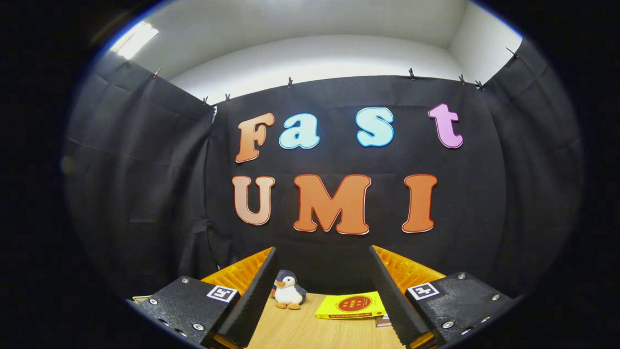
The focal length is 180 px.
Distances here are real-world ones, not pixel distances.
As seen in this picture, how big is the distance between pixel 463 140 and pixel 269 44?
2161 mm

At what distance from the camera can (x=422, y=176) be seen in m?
0.719

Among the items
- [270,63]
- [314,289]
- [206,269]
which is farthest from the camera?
[270,63]

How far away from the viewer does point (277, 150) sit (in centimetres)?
98.8

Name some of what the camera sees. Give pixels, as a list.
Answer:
- wooden table (305, 341)

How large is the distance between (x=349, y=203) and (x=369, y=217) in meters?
0.119

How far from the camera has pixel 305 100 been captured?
100.8 cm

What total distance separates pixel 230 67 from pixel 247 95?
2.998ft

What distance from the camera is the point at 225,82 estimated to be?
58.72 inches

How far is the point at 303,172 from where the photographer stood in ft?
2.978

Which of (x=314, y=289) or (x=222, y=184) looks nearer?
(x=314, y=289)

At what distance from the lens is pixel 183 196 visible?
3.231 ft

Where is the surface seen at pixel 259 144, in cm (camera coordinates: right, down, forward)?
(-30.4, -20.9, 104.4)

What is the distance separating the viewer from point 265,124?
42.04 inches

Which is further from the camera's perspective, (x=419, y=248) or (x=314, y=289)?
(x=314, y=289)

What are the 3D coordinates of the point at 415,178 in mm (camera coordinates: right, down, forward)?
(484, 21, 728)

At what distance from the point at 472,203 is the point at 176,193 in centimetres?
169.0

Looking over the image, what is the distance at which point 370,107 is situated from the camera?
865 mm
